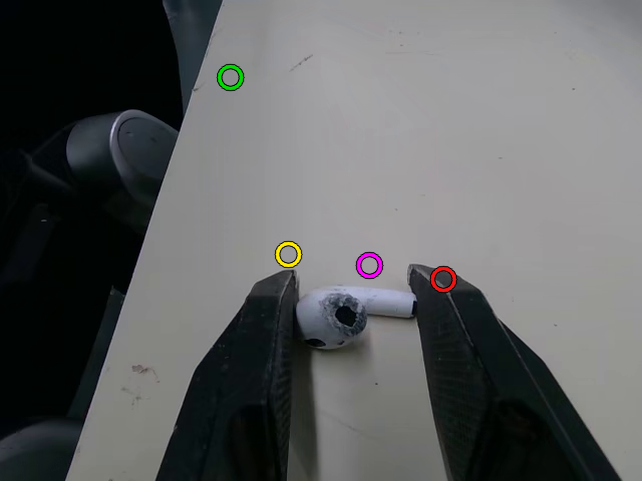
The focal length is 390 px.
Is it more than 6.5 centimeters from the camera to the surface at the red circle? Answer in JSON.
{"estimate": true}

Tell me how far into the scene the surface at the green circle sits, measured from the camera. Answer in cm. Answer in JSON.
{"estimate_cm": 16.4}

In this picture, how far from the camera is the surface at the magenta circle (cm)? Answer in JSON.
{"estimate_cm": 11.1}

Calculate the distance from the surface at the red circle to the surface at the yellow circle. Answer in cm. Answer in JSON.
{"estimate_cm": 4.6}

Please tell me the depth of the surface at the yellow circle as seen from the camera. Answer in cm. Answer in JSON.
{"estimate_cm": 11.3}

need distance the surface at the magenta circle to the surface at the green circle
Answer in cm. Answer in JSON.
{"estimate_cm": 10.6}

